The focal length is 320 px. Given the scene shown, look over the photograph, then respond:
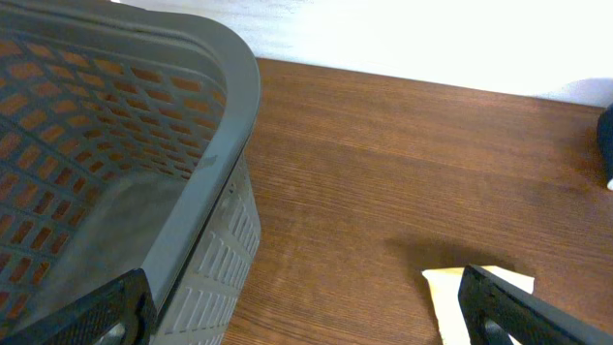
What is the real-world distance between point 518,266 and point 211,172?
1.328 ft

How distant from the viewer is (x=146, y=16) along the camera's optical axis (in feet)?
0.68

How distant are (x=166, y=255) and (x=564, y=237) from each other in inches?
18.57

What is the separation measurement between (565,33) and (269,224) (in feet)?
1.50

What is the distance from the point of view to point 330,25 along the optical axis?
485 millimetres

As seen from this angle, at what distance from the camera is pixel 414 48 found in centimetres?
47.9

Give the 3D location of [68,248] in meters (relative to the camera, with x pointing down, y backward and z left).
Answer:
(0.098, -0.401, 0.308)

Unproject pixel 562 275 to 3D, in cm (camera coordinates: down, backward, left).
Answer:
(12.5, -37.7, -31.0)

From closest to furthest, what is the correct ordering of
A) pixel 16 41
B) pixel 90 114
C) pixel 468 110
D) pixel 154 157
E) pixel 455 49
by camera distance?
1. pixel 16 41
2. pixel 90 114
3. pixel 154 157
4. pixel 455 49
5. pixel 468 110

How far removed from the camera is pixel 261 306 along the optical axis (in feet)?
1.27

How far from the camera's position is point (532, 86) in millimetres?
478

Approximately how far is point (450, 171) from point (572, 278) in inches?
7.42

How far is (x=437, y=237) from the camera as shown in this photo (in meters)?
0.41

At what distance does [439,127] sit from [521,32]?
0.16 metres

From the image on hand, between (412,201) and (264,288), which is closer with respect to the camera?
(264,288)

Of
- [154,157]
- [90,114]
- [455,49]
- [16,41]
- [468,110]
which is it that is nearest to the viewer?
[16,41]

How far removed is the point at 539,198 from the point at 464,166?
4.06 inches

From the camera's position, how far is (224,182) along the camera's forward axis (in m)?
0.15

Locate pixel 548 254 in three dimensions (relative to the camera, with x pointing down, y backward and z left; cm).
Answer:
(10.2, -38.9, -30.3)

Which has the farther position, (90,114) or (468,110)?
(468,110)

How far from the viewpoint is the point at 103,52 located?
240 millimetres

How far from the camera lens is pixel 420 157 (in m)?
0.46

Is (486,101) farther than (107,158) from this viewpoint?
Yes
